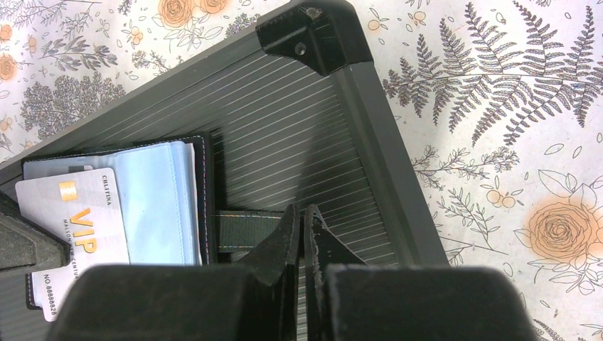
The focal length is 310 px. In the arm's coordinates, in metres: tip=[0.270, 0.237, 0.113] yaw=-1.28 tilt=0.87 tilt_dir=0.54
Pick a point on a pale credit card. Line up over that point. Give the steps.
Pale credit card: pixel (70, 202)
Where the gripper would land: (342, 191)
Offset right in the picture ≈ -0.145 m
Offset up in the picture ≈ 0.002 m
Picture right, in the arm's axes = (cos(yaw), sin(yaw)) = (cos(-1.28), sin(-1.28)) = (0.287, -0.958)
Picture up, in the arm's axes = (-sin(yaw), cos(yaw)) = (0.958, 0.287)
Move = offset right × picture right + offset up × picture up = -0.145 × (0.287, -0.958) + 0.002 × (0.958, 0.287) = (-0.040, 0.139) m
Target = tip + move = (0.270, 0.237) + (-0.040, 0.139) = (0.230, 0.376) m
Length of the move = √((-0.040)² + 0.139²) = 0.145 m
Already lined up (within 0.02 m)? 0.145 ≥ 0.02, so no
